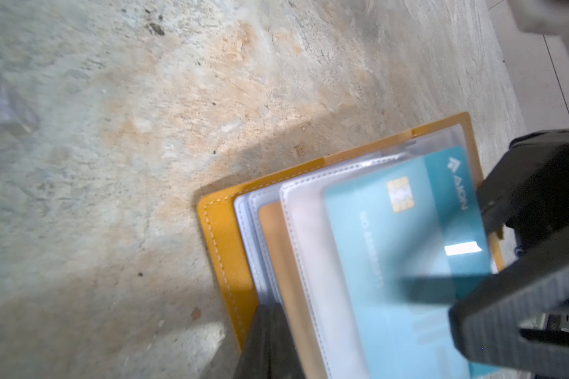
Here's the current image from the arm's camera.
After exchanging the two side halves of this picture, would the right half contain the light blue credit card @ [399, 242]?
no
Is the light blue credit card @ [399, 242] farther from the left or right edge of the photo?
left
